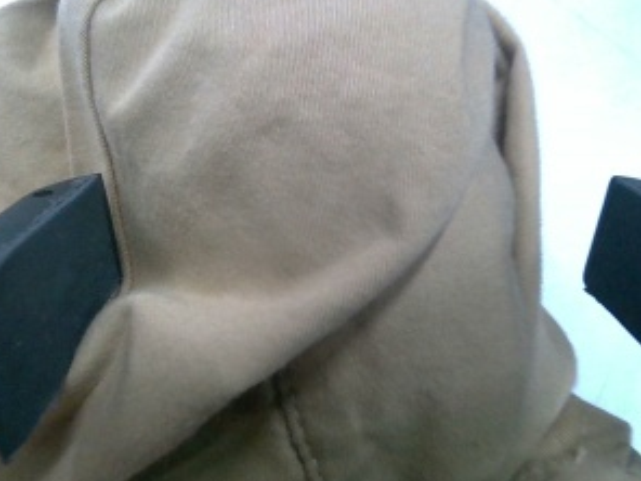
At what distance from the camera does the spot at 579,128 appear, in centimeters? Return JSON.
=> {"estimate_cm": 17.2}
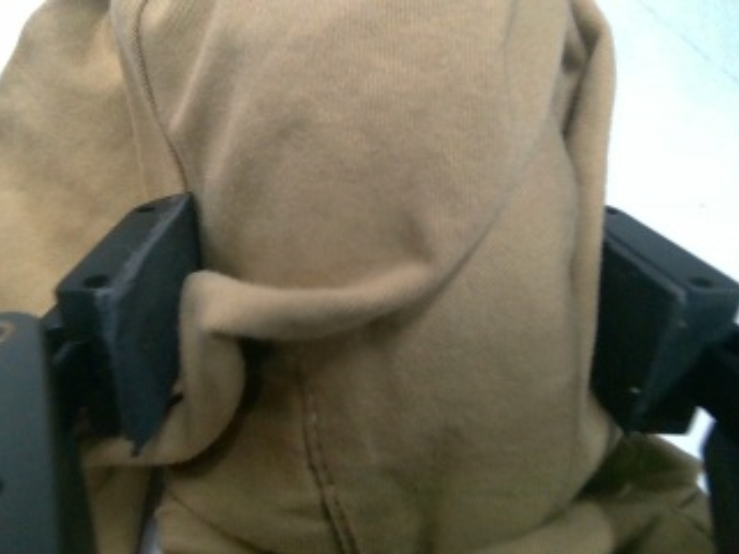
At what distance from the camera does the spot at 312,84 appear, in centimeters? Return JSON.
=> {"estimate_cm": 7.5}
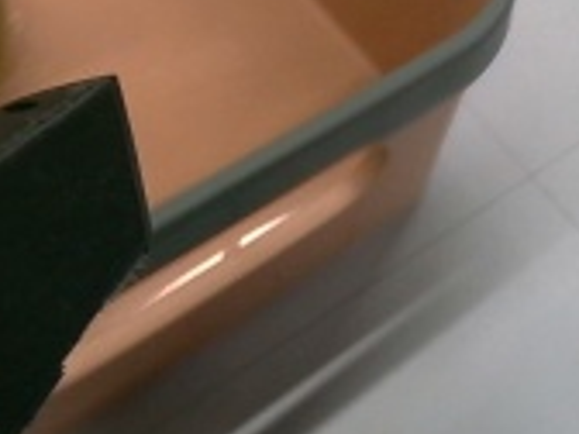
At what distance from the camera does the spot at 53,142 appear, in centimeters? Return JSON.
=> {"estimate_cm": 7.9}
